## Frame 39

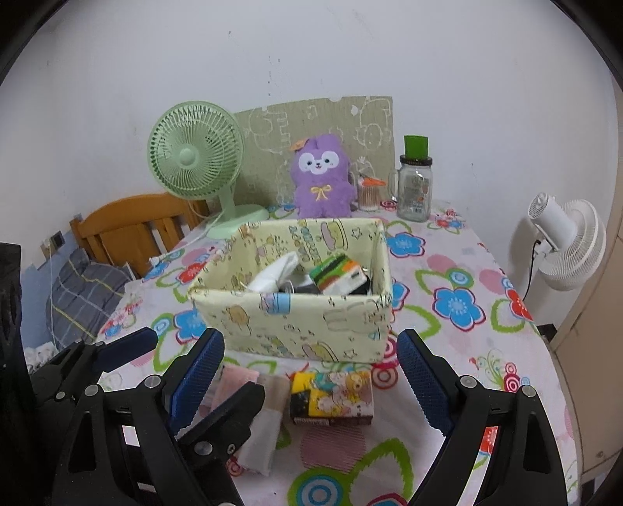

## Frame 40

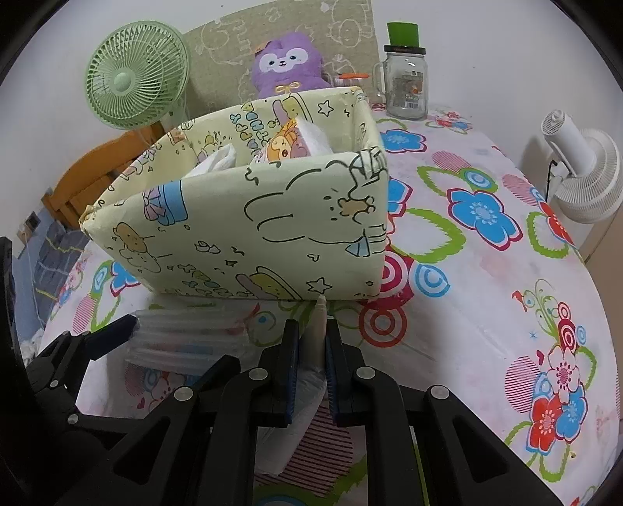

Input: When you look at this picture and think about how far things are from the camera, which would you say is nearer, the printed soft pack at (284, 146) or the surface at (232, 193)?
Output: the surface at (232, 193)
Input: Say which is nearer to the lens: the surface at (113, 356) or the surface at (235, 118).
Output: the surface at (113, 356)
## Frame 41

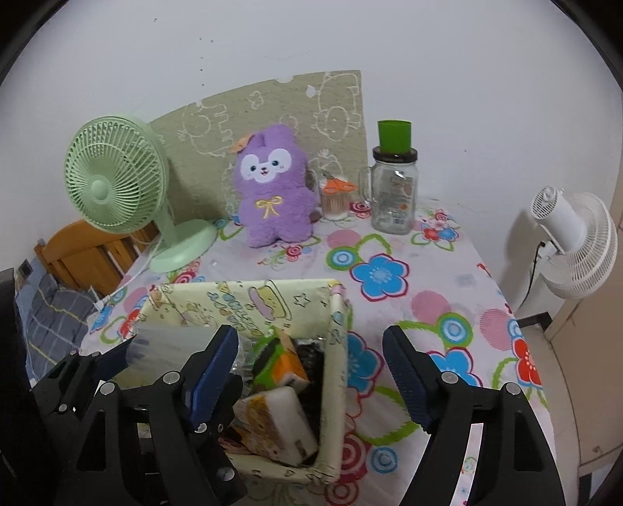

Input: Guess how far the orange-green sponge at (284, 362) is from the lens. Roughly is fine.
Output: about 0.17 m
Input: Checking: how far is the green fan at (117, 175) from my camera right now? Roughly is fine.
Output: about 0.24 m
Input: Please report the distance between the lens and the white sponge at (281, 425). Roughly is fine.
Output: about 0.12 m
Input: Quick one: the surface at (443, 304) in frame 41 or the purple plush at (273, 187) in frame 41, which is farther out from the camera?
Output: the purple plush at (273, 187) in frame 41
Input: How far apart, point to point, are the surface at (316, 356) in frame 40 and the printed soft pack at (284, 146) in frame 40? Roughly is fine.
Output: about 0.10 m
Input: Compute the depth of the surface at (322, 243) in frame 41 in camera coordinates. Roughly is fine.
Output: about 0.40 m
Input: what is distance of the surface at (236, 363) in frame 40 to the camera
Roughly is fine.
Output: about 0.12 m
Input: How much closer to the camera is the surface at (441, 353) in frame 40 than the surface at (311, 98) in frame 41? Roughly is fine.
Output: 0.25 m
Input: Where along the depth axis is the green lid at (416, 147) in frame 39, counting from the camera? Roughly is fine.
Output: about 0.40 m
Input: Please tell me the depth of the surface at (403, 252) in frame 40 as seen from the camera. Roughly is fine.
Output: about 0.16 m
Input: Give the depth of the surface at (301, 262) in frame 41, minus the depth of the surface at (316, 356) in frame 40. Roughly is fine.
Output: 0.27 m
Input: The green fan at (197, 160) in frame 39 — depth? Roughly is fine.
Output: about 0.39 m
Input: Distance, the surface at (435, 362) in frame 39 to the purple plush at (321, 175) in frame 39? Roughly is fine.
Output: about 0.47 m
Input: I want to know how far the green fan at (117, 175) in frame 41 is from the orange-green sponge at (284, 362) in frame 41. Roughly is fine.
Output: about 0.34 m
